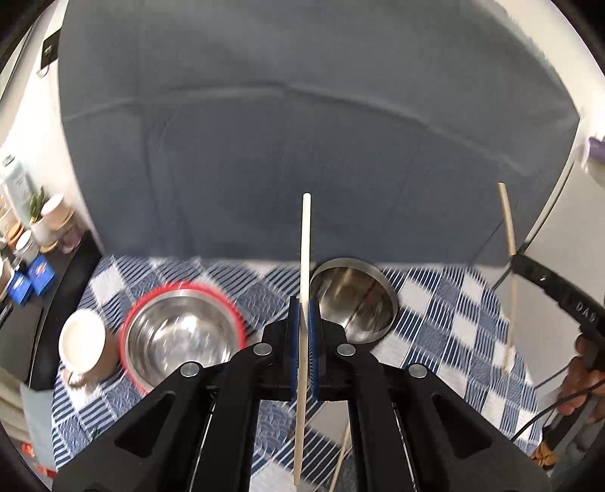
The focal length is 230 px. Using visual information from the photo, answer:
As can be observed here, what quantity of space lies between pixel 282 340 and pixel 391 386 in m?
0.04

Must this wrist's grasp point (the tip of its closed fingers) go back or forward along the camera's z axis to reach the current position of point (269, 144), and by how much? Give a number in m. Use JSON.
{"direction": "forward", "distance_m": 0.149}

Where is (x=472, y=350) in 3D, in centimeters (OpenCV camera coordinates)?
(36.4, 22.0, 35.8)

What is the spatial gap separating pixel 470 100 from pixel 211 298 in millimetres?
498

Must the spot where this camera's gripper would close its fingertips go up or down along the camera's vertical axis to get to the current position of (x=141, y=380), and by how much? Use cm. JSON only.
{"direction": "down", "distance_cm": 13.1}

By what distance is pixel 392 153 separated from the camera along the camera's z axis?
11.82 inches

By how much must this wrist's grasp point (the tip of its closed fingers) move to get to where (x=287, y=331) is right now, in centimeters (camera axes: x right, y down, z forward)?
(-0.5, -0.1, -4.1)

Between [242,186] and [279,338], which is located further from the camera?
[242,186]

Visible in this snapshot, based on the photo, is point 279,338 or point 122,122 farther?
point 122,122

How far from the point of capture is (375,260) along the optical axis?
0.47 m

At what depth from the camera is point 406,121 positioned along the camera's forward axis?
0.26 meters

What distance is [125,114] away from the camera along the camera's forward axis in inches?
8.27

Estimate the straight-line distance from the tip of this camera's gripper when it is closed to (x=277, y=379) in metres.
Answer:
0.07

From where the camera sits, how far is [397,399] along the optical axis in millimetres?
61

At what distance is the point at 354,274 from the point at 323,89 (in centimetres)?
22.8

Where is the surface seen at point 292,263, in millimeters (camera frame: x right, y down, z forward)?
(-17, 33, 452)

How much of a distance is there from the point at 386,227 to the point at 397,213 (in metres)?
0.04

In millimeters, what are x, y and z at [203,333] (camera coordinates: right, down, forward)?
(-145, 129, 307)

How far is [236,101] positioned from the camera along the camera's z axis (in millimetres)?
233

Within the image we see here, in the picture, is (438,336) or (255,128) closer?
(255,128)

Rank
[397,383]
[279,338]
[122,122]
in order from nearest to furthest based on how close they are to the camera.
[397,383] < [279,338] < [122,122]

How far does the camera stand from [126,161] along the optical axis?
260mm

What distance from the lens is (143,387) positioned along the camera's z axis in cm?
19.6

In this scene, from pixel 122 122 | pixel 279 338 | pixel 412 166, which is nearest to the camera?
pixel 279 338

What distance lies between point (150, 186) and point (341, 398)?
367mm

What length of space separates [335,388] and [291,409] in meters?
0.27

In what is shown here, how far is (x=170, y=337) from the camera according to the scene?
286mm
